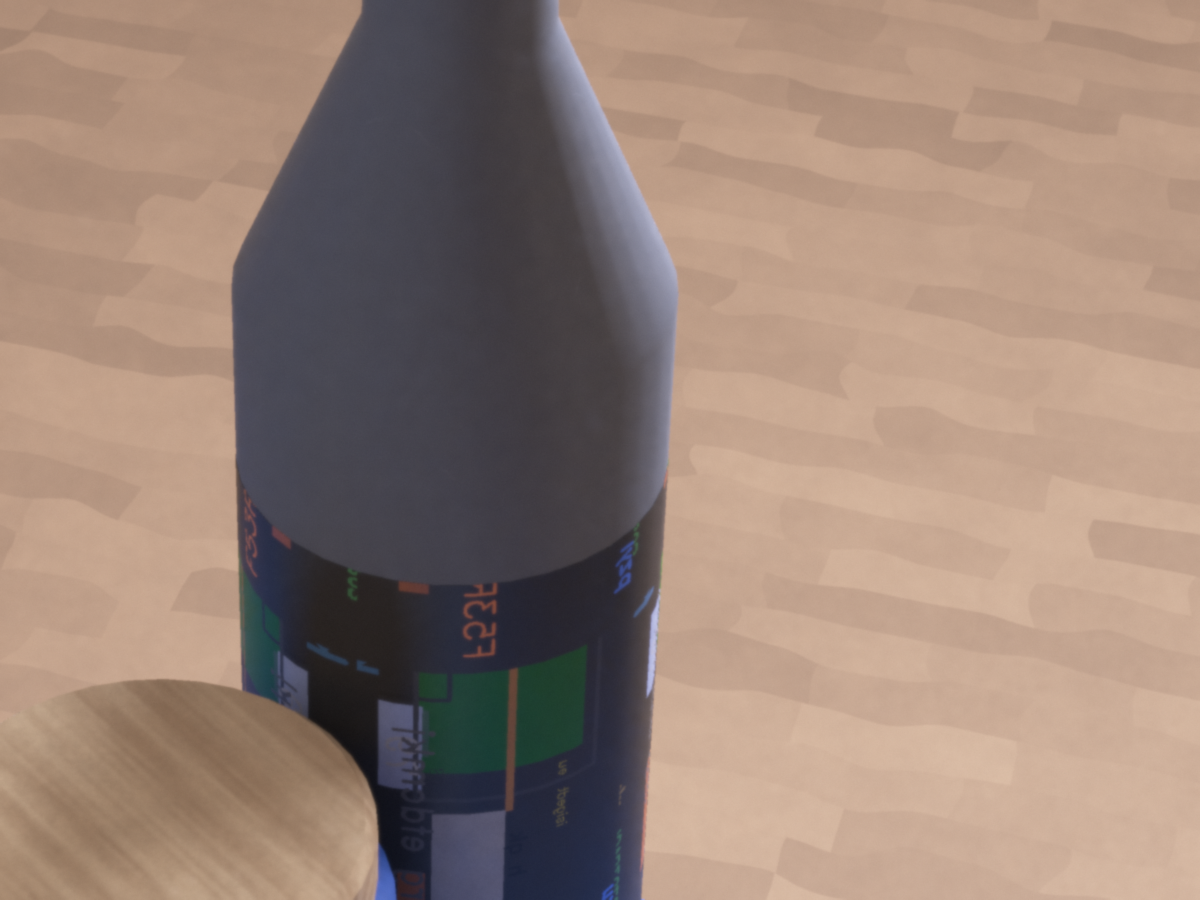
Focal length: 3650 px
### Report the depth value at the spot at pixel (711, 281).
2.338 metres

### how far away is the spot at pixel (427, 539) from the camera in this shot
0.608 metres

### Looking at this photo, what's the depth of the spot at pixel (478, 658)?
0.624 metres

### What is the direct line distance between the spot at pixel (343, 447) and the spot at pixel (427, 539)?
0.021 metres

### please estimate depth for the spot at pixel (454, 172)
0.582 metres

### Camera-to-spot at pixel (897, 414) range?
2.232 metres

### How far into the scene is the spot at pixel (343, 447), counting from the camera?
0.601 metres

